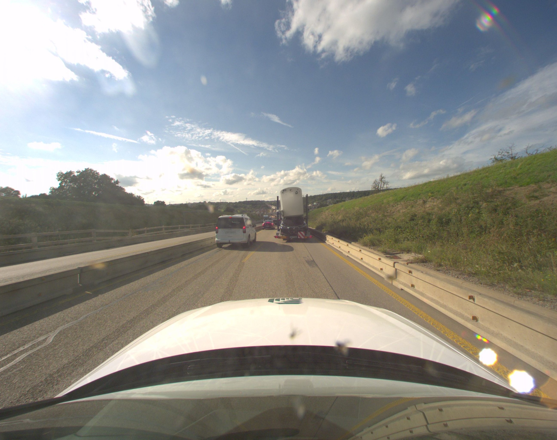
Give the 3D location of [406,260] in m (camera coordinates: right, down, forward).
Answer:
(4.18, 1.38, 7.00)

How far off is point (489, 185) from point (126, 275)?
22.3 metres

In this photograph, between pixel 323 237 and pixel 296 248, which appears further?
pixel 323 237

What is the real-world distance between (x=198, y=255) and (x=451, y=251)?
30.5 ft

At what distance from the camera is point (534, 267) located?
192 inches

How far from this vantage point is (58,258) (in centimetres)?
953

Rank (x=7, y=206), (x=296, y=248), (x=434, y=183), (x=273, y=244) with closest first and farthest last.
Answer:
(x=296, y=248) < (x=273, y=244) < (x=434, y=183) < (x=7, y=206)

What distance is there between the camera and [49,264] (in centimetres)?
801

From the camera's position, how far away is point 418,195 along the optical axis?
23.6 metres

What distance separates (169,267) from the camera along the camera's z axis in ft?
22.6

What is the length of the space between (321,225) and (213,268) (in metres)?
22.8

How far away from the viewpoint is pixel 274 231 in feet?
92.1

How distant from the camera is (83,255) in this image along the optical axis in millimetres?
10002

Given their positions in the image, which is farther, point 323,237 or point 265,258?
point 323,237

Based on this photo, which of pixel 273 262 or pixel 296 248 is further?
pixel 296 248

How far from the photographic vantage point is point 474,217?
9273 millimetres

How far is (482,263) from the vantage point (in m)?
5.33

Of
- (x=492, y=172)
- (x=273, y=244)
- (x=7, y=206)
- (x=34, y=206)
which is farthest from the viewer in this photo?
(x=34, y=206)

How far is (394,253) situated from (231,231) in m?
7.60

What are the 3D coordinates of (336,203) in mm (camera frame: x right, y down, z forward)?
(17564, -4699, 67602)

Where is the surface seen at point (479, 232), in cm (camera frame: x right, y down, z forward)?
(748, 50, 789)

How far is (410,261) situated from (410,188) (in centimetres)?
2686

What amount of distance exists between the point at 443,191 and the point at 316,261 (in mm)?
18658
